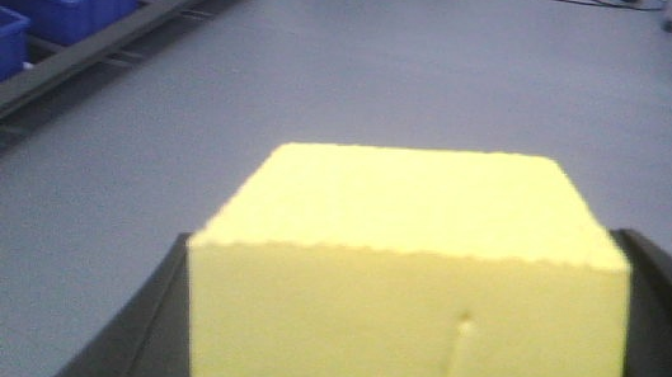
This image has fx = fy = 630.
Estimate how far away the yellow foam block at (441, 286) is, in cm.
7.9
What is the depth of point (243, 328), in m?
0.079
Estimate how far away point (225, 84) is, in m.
2.289
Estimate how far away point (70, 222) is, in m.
1.593
